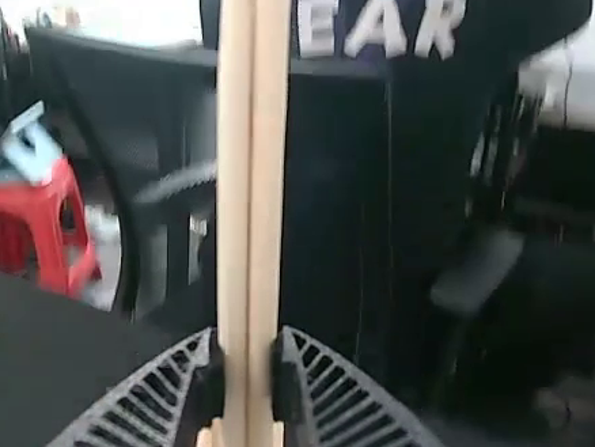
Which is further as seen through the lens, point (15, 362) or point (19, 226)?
point (19, 226)

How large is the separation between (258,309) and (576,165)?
128.8 centimetres

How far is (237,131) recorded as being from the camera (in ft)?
0.379

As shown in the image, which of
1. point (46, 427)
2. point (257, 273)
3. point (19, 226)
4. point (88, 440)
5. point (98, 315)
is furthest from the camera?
point (19, 226)

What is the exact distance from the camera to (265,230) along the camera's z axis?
12.0 centimetres

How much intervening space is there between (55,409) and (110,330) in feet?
0.287

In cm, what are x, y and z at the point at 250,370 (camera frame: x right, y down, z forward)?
(-1.0, 3.0, 12.6)

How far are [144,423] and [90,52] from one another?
0.647m

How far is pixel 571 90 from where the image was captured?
1294 mm

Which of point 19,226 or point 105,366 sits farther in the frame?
point 19,226

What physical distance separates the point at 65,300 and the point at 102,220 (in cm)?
119.2

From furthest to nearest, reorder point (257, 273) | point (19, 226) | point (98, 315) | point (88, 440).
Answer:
point (19, 226) → point (98, 315) → point (257, 273) → point (88, 440)

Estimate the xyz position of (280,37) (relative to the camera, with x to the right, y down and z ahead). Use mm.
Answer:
(-3, -34, 113)

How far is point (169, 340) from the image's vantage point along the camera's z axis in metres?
0.485

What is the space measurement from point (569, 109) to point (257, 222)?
124.2 centimetres

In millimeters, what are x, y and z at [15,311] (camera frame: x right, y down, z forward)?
(-238, 75, 516)

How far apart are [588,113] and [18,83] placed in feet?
4.382

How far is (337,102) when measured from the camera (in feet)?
1.882

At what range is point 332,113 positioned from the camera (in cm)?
58.0

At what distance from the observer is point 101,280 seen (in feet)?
4.752

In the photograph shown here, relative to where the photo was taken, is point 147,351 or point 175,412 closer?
point 175,412

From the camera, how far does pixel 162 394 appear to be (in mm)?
102

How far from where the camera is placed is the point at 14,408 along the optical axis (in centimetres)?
42.0
